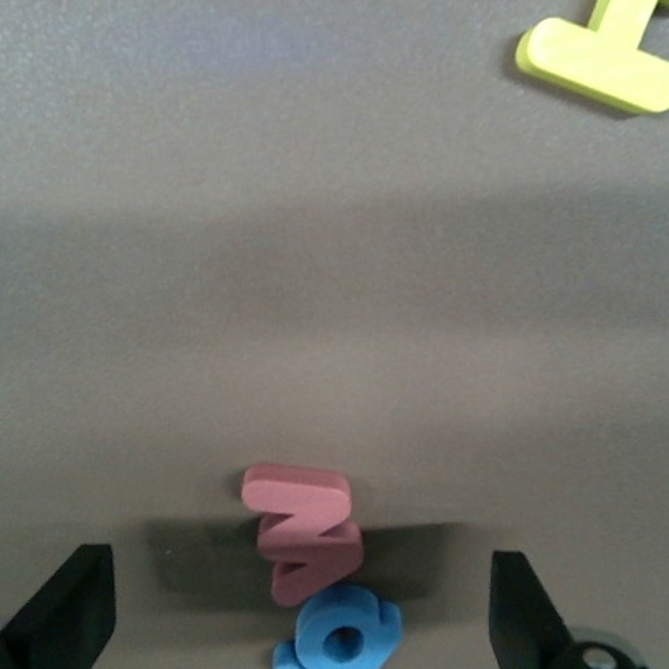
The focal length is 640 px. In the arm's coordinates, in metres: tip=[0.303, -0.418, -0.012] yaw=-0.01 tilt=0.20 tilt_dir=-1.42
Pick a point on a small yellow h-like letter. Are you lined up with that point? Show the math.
Small yellow h-like letter: pixel (597, 60)
Spot straight below the gripper: (303, 580)
Offset right in the picture ~ 0.061 m
Offset up in the picture ~ 0.122 m
Picture right, in the arm's axes = (cos(yaw), sin(yaw)) = (cos(-0.01), sin(-0.01)) = (1.000, -0.010)
Picture up, in the arm's axes = (-sin(yaw), cos(yaw)) = (0.010, 1.000)
Move = offset right * picture right + offset up * picture up = 0.061 * (1.000, -0.010) + 0.122 * (0.010, 1.000) = (0.062, 0.121) m
Target = tip + move = (0.303, -0.418) + (0.062, 0.121) = (0.365, -0.297) m
Distance to move = sqrt(0.062**2 + 0.121**2) = 0.136 m
Lined up (within 0.02 m)? 0.136 >= 0.02, so no
